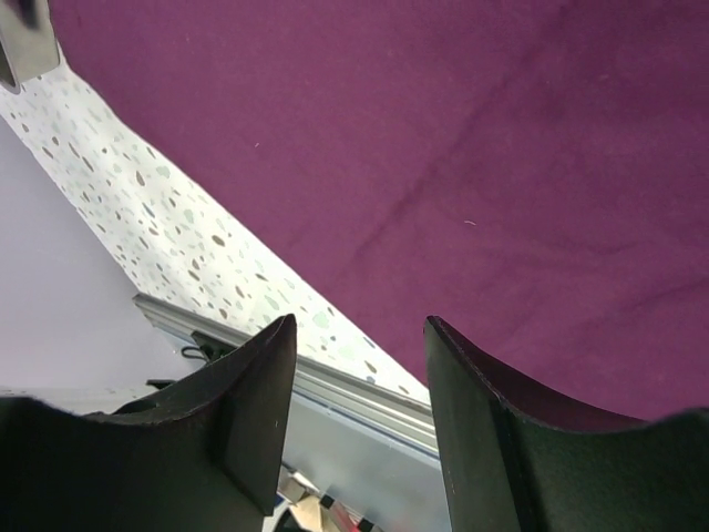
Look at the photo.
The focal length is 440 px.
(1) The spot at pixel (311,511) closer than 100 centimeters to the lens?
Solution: Nope
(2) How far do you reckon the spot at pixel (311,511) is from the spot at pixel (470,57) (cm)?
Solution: Roughly 202.9 centimeters
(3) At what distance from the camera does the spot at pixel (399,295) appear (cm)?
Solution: Roughly 32.5 centimeters
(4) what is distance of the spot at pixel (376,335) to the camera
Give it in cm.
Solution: Roughly 38.4 centimeters
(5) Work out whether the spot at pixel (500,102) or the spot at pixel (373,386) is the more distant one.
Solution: The spot at pixel (373,386)
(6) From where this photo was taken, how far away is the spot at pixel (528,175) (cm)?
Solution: Roughly 20.2 centimeters
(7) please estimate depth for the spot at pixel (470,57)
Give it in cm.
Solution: Roughly 18.3 centimeters
